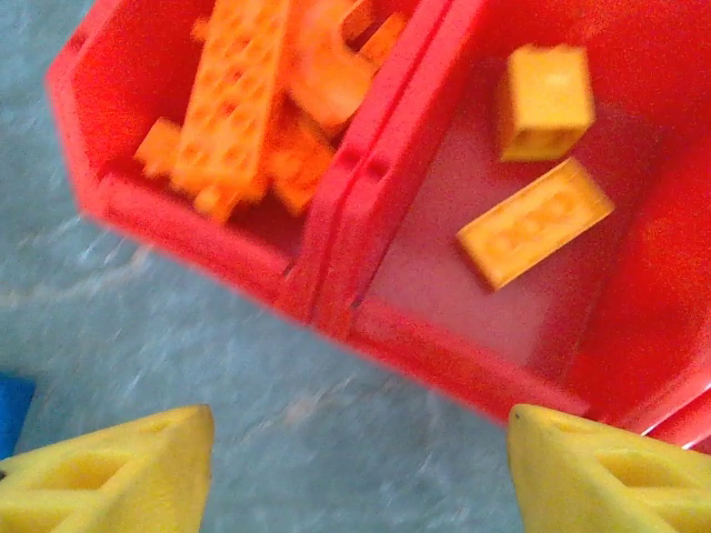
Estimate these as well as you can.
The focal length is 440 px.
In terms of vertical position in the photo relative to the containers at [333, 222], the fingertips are further down.
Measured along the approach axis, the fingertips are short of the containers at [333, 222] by 0.07 metres.
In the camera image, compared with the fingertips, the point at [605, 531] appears lower.
